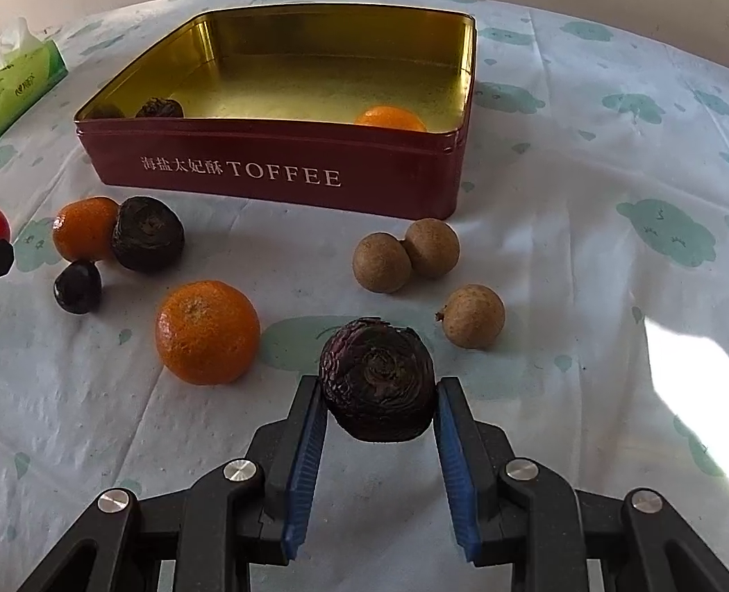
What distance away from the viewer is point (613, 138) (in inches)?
9.61

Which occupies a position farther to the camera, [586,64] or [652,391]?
[586,64]

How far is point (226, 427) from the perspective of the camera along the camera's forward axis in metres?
0.153

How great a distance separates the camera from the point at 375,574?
12.1 centimetres

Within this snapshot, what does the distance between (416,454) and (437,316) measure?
5.3 cm

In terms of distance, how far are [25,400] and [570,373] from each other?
0.250 meters

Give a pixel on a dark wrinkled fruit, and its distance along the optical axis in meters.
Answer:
(378,379), 0.111 meters

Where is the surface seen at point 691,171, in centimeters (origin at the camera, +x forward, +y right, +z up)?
(22.8, 23.1, 8.6)

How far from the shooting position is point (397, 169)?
18.5 cm

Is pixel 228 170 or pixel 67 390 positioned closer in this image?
pixel 67 390

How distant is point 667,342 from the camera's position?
0.162 m

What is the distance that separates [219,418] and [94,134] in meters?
0.185

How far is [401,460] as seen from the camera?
5.65 inches

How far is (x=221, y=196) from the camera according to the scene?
22.5 centimetres

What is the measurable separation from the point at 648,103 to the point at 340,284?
0.308m

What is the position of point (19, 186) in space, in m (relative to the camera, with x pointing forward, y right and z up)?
(0.253, -0.280, 0.085)

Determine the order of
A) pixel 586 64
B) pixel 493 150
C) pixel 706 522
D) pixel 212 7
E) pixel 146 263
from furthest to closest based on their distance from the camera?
pixel 212 7
pixel 586 64
pixel 493 150
pixel 146 263
pixel 706 522

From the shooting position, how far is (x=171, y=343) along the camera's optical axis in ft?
0.470
